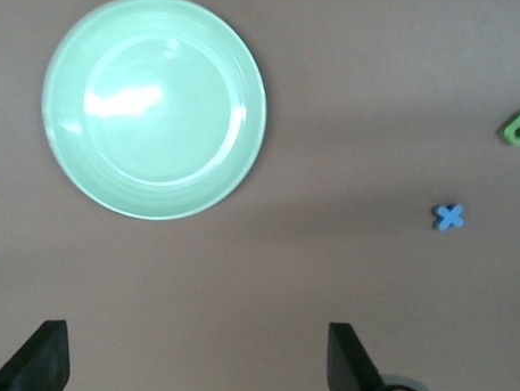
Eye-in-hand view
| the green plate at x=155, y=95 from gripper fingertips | 11.6 inches |
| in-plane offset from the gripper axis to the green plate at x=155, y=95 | 2.2 inches left and 4.7 inches up |
